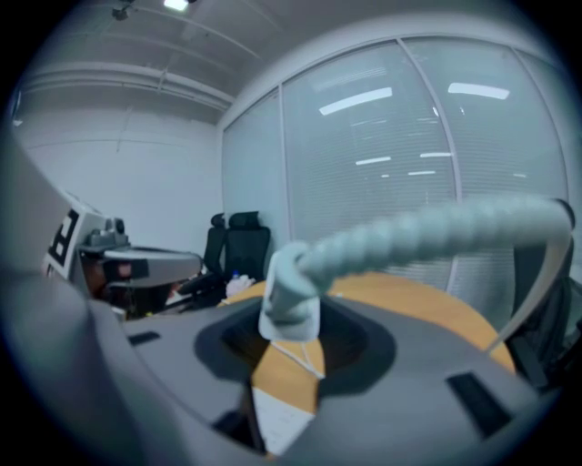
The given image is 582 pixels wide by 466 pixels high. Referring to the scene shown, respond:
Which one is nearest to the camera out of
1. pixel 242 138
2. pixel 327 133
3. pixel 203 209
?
pixel 327 133

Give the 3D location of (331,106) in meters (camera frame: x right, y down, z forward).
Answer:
(0.253, -0.838, 0.730)

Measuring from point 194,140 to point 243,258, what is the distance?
5.682 feet

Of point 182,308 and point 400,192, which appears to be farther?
point 182,308

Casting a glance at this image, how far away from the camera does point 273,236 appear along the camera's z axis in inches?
48.05

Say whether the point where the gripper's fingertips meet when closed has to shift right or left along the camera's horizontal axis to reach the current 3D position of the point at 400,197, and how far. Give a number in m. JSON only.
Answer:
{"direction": "right", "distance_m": 0.565}

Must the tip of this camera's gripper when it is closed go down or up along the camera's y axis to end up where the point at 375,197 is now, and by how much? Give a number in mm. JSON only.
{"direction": "up", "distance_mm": 225}

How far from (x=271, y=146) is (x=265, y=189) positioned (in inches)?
15.16

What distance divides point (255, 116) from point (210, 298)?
78.81 inches

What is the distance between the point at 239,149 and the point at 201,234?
1180mm

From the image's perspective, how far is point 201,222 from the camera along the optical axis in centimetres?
161.6

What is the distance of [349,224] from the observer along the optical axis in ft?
2.61

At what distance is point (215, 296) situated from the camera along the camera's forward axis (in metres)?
1.30

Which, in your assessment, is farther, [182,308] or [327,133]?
[182,308]

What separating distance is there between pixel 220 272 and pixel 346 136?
66.47 inches

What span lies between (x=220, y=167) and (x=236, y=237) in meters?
1.11

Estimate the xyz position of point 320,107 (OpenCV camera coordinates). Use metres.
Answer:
(0.186, -0.860, 0.776)

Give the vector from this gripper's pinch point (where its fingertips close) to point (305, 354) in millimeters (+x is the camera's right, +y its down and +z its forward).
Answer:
(33, 252, 156)

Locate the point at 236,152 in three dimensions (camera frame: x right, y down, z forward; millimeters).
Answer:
(-666, -887, 1399)

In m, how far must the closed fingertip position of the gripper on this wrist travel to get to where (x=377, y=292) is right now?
0.60

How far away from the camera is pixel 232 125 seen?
1.42 meters

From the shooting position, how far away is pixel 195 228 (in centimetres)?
155.5

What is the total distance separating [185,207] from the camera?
4.738 ft

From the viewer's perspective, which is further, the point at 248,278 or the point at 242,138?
the point at 242,138

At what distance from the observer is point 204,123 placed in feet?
4.80

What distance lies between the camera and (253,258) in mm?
1148

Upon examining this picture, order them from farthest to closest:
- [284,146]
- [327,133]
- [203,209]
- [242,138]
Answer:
1. [203,209]
2. [242,138]
3. [284,146]
4. [327,133]
